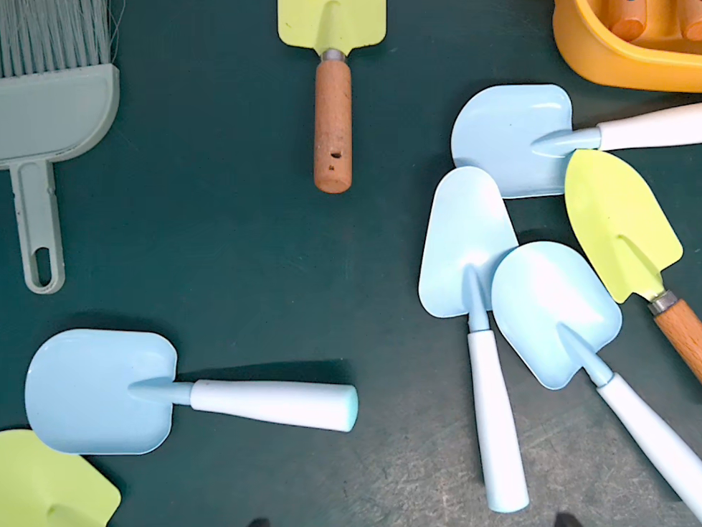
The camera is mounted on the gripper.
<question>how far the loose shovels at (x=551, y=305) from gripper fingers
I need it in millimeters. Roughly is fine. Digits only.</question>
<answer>235</answer>
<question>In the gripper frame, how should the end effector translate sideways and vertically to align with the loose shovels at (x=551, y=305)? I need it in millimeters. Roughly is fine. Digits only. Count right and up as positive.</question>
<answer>(90, -89)</answer>
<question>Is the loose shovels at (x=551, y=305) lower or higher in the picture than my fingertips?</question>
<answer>higher</answer>
